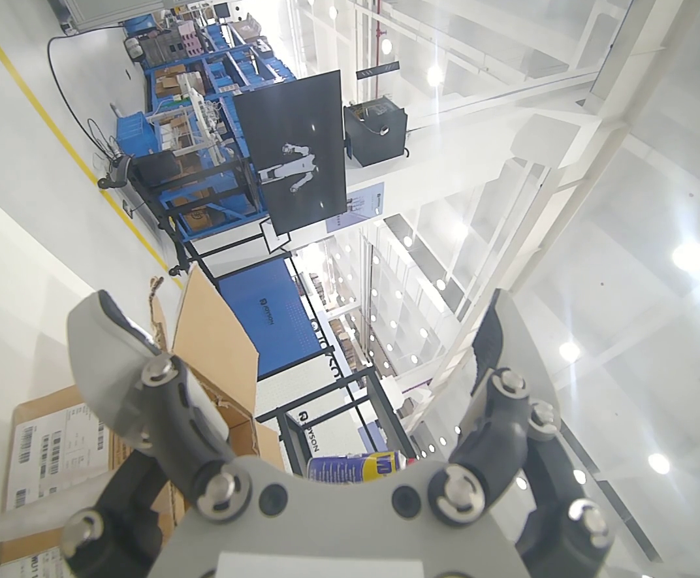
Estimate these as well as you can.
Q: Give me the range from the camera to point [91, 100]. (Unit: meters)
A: 2.174m.
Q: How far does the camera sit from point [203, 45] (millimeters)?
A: 4355mm.
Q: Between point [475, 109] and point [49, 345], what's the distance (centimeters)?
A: 475.1cm.
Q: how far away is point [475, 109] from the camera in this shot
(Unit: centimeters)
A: 394.6cm.
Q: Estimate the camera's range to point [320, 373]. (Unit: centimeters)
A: 327.5cm.
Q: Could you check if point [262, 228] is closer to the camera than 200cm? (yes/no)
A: No.
